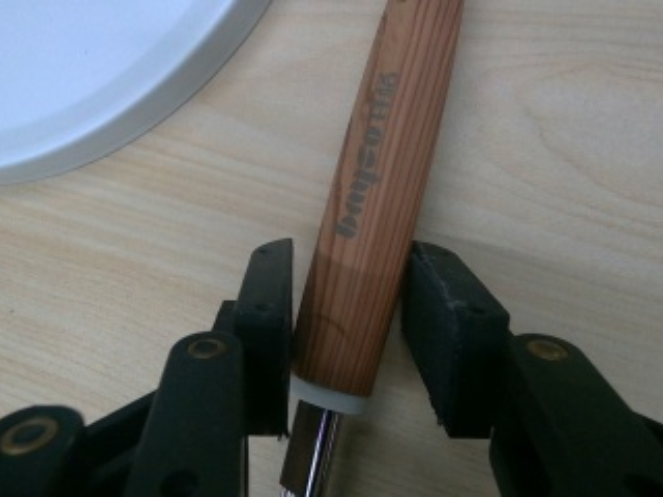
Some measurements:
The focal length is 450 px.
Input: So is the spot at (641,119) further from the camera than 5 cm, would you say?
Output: Yes.
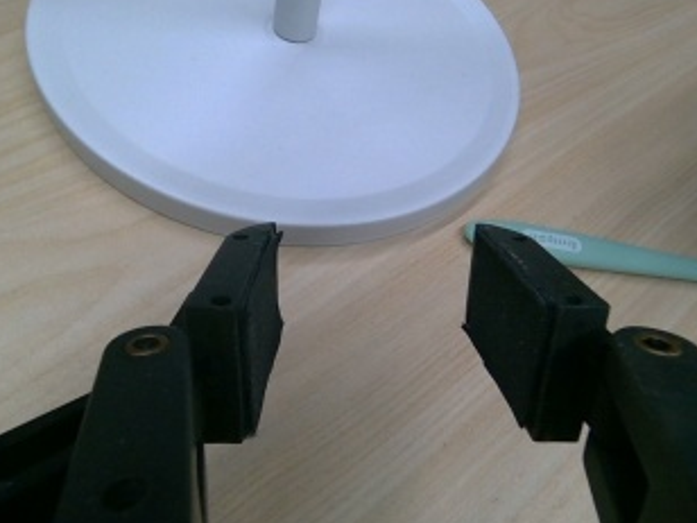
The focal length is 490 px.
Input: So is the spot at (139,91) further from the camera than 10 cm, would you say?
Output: Yes.
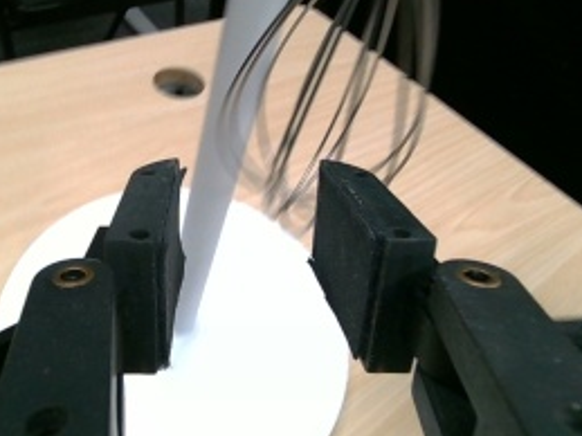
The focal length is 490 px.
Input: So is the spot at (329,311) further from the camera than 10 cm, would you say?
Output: Yes.
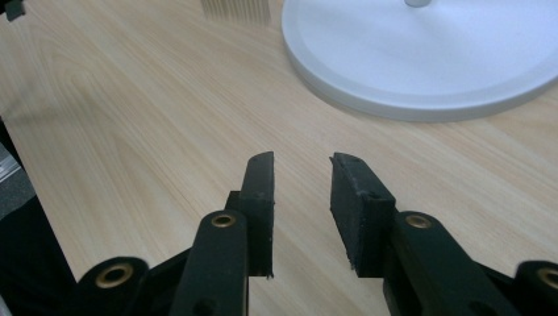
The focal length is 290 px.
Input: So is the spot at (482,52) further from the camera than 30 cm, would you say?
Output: No.
